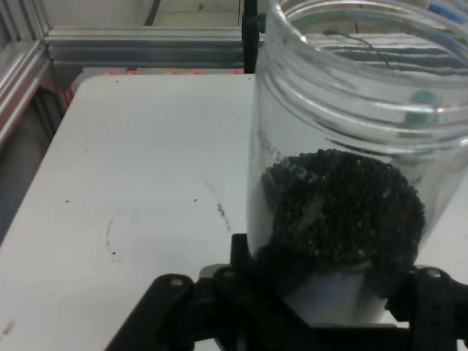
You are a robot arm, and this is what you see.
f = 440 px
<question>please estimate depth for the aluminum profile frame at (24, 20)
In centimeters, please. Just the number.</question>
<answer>81.8</answer>
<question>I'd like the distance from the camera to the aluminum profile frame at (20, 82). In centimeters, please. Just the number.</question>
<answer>76.7</answer>
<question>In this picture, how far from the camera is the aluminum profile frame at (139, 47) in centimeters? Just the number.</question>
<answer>84.8</answer>
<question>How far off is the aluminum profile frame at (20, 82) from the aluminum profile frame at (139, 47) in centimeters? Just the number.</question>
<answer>22.1</answer>
